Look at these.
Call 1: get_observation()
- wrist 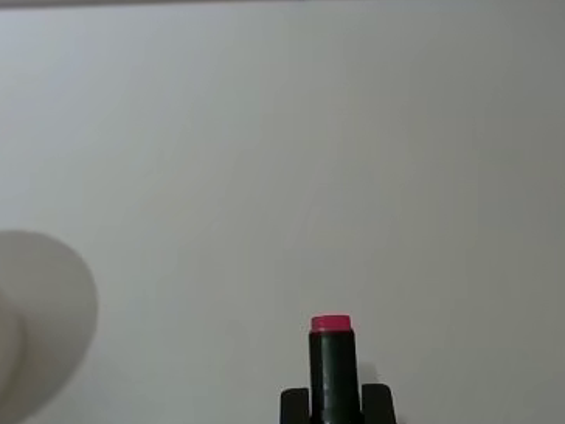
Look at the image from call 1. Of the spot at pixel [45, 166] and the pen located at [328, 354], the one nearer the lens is the pen located at [328, 354].
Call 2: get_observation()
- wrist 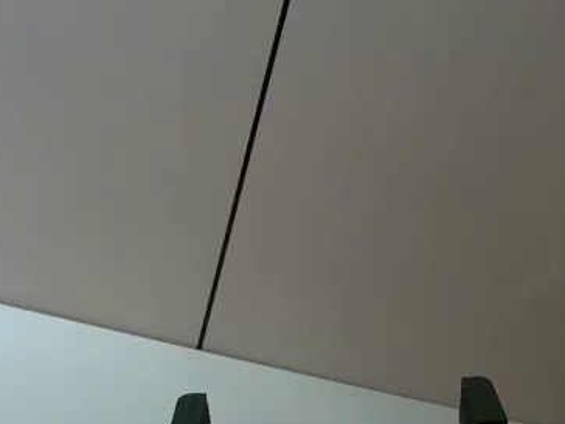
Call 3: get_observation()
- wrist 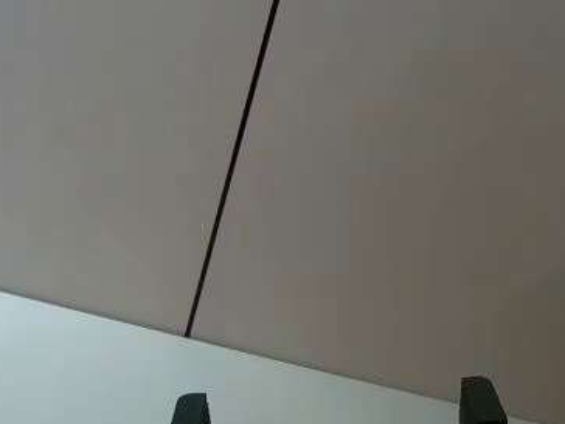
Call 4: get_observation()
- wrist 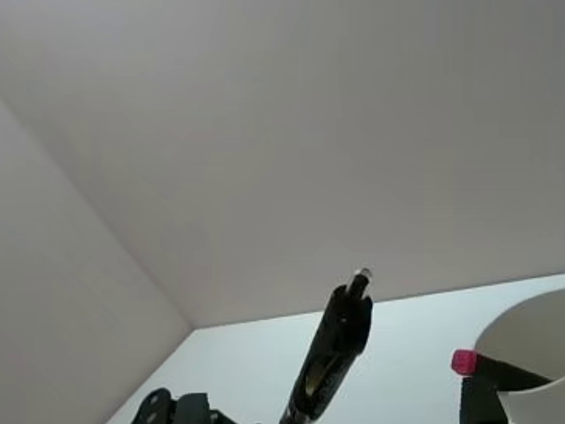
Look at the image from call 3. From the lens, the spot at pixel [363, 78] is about 16.4 inches away.
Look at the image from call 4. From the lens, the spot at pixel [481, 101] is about 19.8 inches away.
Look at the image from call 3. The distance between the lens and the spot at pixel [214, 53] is 16.5 inches.
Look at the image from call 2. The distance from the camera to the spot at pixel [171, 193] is 18.0 inches.
